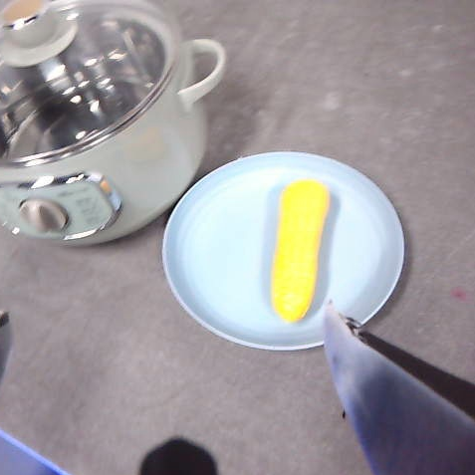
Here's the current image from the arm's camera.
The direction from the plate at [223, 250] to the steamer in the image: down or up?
up
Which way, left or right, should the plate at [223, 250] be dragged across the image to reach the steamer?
left
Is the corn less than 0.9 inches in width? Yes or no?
no
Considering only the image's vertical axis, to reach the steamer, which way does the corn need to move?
up
